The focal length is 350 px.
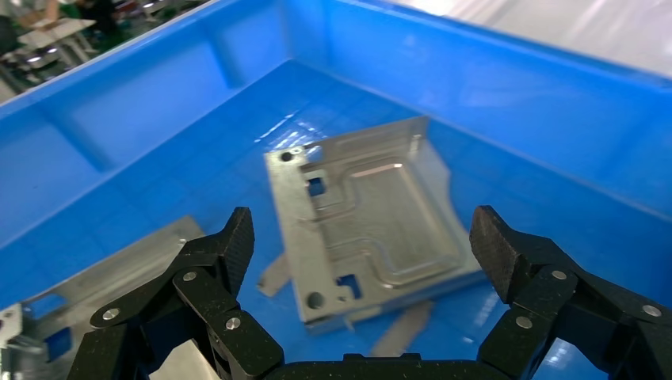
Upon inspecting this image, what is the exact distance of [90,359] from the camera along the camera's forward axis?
0.079 metres
